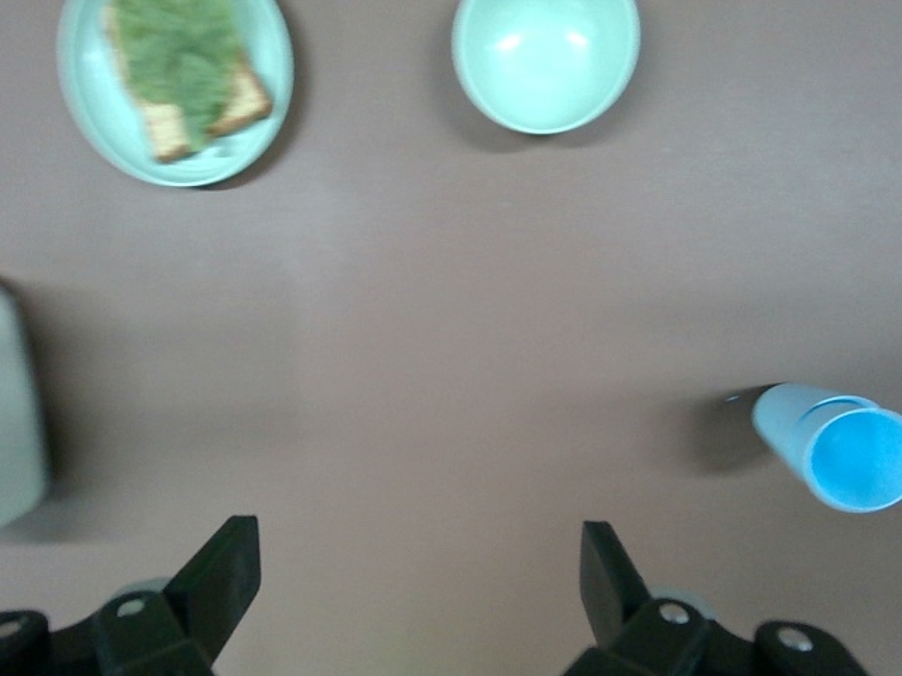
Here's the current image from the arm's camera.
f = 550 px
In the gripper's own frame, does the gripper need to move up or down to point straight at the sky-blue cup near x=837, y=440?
down

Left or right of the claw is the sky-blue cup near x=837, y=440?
right

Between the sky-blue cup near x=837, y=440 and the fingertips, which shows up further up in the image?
the sky-blue cup near x=837, y=440

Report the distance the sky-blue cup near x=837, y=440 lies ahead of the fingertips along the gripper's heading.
roughly 288 mm

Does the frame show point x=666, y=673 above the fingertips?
no

